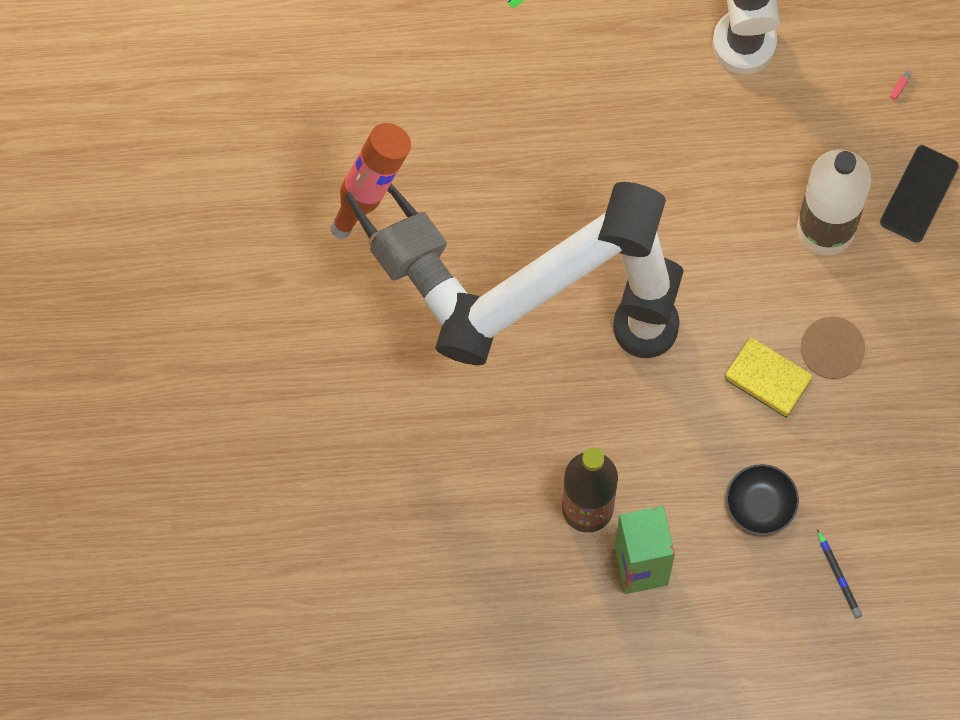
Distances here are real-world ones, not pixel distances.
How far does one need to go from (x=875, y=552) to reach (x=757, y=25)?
790 millimetres

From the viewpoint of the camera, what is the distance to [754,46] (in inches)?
218.34

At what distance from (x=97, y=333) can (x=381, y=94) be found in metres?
0.563

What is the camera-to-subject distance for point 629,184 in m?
5.005

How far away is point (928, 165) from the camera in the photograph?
218.71 inches

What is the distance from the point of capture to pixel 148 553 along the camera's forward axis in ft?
17.738

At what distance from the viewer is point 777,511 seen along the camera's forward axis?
213.28 inches

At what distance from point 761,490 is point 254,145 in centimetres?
92.4

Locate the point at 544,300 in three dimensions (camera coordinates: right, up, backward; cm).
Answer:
(8.9, 8.2, -509.8)

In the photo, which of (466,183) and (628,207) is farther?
(466,183)

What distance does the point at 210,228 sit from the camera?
5.540m

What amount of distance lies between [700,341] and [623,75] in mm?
433

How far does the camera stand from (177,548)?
17.745ft

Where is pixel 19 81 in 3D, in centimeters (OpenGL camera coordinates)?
(-69.7, 42.2, -560.3)

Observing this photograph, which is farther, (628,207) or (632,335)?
(632,335)

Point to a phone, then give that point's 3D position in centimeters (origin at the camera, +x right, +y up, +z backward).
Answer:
(919,193), at (65.9, 24.9, -554.3)

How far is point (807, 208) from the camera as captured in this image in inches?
212.40

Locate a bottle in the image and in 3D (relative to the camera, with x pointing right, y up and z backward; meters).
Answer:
(589, 491), at (0.154, -0.185, -5.213)
